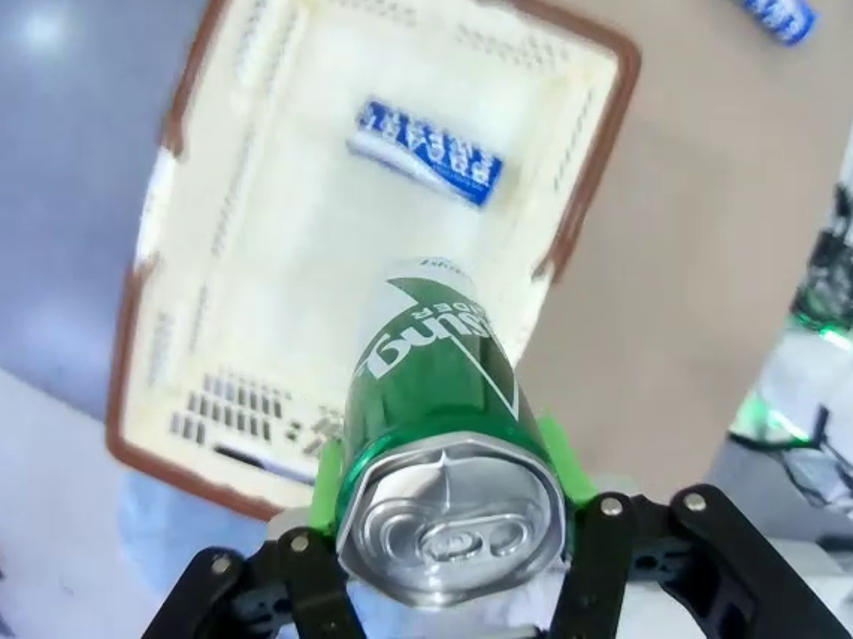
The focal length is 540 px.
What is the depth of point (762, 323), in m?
0.536
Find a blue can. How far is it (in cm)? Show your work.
Position in the image: (429, 153)
Opposite edges: (358, 121), (495, 184)
Span in the image = sqrt((495 - 358)**2 + (184 - 121)**2) = 151 px
True span ~ 12.7 cm
Depth = focal length * true span / span in the image = 540 * 12.7 / 151 = 45.4 cm
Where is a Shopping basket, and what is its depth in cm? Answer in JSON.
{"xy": [188, 118], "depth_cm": 29.0}
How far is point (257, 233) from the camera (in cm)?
49.8
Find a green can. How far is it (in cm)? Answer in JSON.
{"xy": [444, 417], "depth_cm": 11.0}
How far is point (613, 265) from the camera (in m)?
0.517
